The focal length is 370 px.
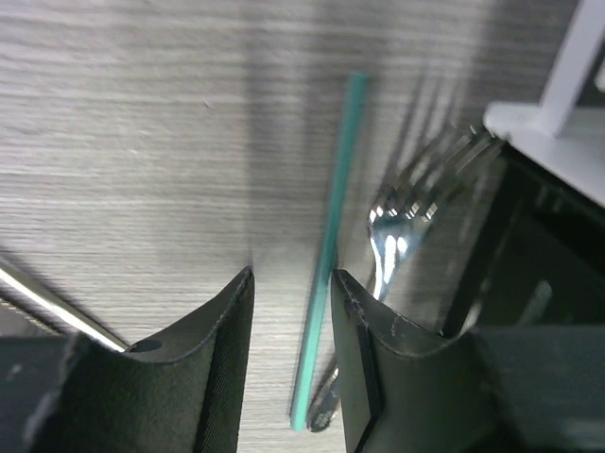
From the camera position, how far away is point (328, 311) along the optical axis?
167 mm

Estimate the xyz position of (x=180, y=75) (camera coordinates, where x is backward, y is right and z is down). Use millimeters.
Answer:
(-109, -36, -45)

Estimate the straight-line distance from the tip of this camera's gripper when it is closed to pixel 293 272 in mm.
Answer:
4

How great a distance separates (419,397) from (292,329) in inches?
4.86

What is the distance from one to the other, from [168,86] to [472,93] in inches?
3.75

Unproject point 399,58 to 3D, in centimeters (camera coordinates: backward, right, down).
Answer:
(-11.2, 2.9, -5.1)

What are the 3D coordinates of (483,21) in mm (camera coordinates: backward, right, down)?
(-108, 53, -61)

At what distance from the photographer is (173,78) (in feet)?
0.358

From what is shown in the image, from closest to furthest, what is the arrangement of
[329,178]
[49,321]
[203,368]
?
[203,368], [329,178], [49,321]

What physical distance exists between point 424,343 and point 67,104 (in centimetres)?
11.8

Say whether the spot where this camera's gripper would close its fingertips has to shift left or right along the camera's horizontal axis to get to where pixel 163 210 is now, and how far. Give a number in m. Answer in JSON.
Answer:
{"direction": "left", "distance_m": 0.047}

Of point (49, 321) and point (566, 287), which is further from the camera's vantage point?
point (49, 321)

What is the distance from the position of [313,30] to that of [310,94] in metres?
0.018

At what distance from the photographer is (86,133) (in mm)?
115

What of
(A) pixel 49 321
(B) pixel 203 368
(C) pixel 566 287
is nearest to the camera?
(B) pixel 203 368

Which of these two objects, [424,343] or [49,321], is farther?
[49,321]

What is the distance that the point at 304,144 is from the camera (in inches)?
4.87

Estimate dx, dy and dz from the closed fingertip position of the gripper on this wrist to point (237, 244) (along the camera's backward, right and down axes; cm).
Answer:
(0.6, -2.2, -1.2)

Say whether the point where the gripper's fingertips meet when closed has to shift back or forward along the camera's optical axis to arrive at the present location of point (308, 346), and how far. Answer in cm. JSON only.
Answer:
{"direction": "forward", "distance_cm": 2.7}

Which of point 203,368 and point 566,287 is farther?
point 566,287

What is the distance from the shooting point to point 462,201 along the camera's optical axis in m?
0.142

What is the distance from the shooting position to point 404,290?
0.165 meters

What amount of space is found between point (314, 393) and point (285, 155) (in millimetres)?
137

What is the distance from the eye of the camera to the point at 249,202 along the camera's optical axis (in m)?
0.134

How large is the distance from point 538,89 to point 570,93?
0.034ft

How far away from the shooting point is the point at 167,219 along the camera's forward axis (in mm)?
134

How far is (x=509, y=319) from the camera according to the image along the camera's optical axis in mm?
124
